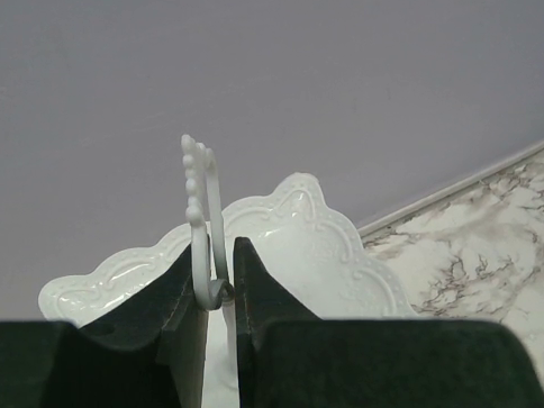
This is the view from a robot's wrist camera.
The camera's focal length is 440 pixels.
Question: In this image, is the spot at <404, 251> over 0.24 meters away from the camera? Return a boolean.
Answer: true

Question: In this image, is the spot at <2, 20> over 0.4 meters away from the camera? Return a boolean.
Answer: false

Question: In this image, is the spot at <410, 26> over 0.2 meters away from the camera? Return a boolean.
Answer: true

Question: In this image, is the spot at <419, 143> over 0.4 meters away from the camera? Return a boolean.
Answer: true

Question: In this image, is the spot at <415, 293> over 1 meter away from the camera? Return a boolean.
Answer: false

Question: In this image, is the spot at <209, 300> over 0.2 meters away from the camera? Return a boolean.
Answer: false

